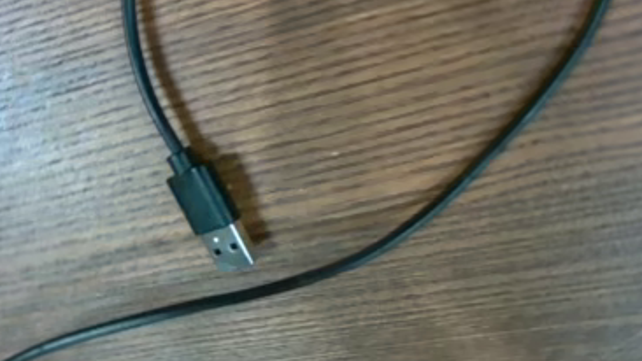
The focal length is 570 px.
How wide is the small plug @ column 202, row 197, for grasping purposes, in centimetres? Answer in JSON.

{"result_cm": 1.2}

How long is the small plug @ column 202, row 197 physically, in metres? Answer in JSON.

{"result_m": 0.035}

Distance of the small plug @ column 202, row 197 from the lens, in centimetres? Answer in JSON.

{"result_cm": 14.5}

